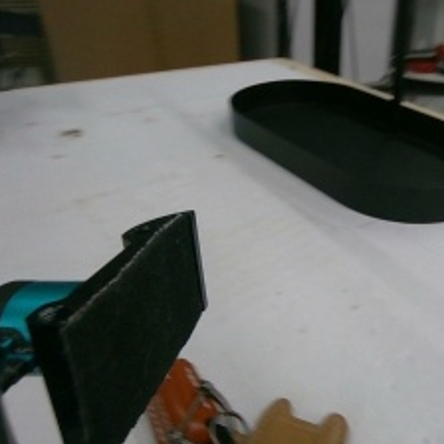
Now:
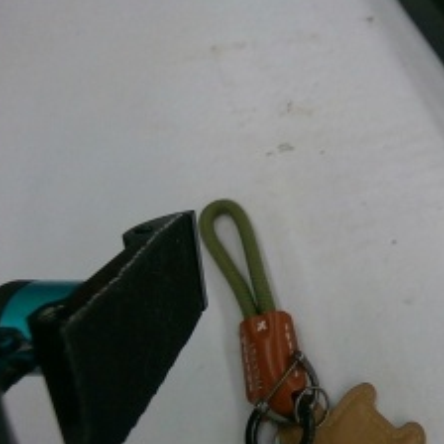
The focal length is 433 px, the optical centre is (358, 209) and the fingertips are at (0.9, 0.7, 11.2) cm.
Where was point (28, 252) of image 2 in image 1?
out of view
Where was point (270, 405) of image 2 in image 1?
[185, 436]
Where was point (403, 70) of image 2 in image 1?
[256, 181]
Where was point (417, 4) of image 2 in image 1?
[258, 137]
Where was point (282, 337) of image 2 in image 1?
[185, 379]
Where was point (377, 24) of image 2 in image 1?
[227, 158]
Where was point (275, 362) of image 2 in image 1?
[182, 402]
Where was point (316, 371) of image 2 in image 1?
[227, 400]
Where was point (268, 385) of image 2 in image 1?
[179, 421]
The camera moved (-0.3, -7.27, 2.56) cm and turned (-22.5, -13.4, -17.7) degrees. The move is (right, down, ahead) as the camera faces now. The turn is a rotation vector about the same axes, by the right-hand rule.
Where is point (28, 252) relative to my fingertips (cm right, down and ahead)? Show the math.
Match in image 1: out of view, so can't triangulate
Estimated depth ≈ 19.2 cm
Right of the camera ≈ -14.8 cm
Down from the camera ≈ 1.9 cm
Offset = (right, down, depth) − fingertips = (-14.8, 1.9, 19.2) − (0.9, 0.7, 11.2) = (-15.7, 1.2, 8.0) cm
Between the fingers? no
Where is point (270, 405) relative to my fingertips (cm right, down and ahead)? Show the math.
Match in image 1: (185, 436)
Lens distortion: small
Without the rotation = (185, 436) rotated by (22.5, 13.4, 17.7) degrees = (277, 204)
Shift in y = 204 − 405 = -201 px
Pixels from centre = 204 − 209 = -5 px
Depth = (focal length × move down − pixels from centre × move ahead) / shift = (433 × (-7.27) − (-5) × 2.56) / (-201) = (-3147.91 − (-12.8)) / (-201) = -3135.11 / (-201) = 15.6 cm
Right of the camera = (x − centre x) × depth / focal length = (270 − 358) × 15.6 / 433 = -3.2 cm
Down from the camera = (y − centre y) × depth / focal length = (405 − 209) × 15.6 / 433 = 7.1 cm
Offset = (right, down, depth) − fingertips = (-3.2, 7.1, 15.6) − (0.9, 0.7, 11.2) = (-4.1, 6.4, 4.4) cm
Between the fingers? no
